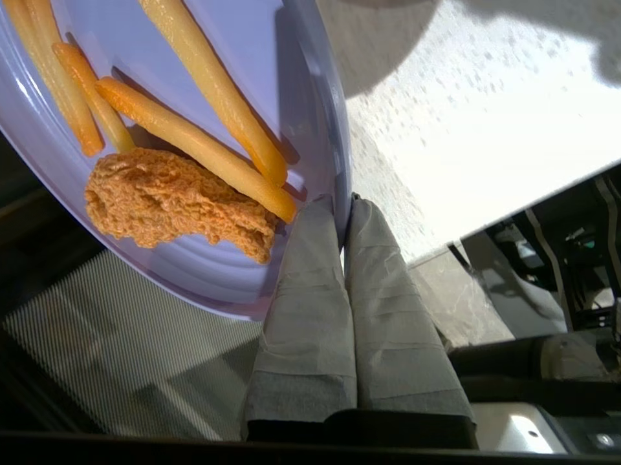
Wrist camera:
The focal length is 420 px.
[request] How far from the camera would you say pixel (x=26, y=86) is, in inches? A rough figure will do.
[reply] About 7 in.
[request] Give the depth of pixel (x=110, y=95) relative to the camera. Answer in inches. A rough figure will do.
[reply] About 7 in.
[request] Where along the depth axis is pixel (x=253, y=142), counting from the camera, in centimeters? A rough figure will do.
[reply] About 14 cm.
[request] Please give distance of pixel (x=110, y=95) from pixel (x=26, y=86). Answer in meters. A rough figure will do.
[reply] About 0.05 m.
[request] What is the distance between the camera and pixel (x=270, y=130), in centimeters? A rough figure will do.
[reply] About 14 cm.
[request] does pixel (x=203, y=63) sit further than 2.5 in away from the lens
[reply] Yep.
